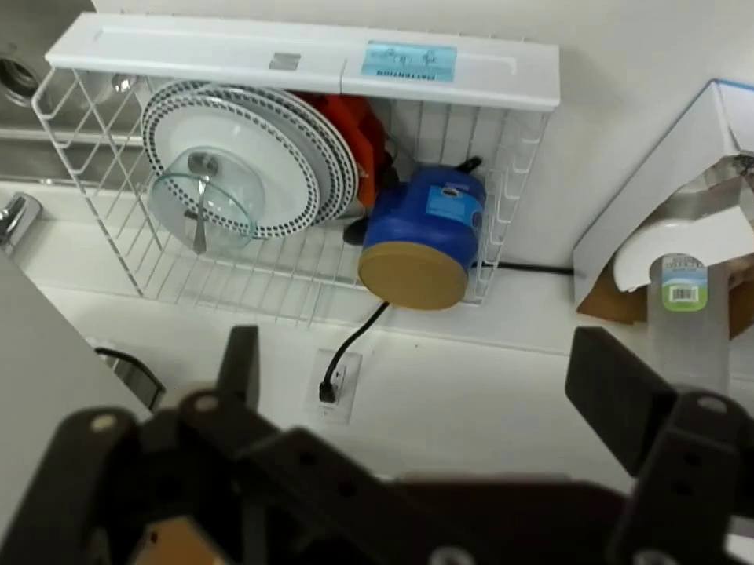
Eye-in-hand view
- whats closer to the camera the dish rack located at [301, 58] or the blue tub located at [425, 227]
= dish rack
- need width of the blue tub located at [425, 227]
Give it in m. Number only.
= 0.151
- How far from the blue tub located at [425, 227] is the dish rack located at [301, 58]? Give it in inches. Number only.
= 10.5
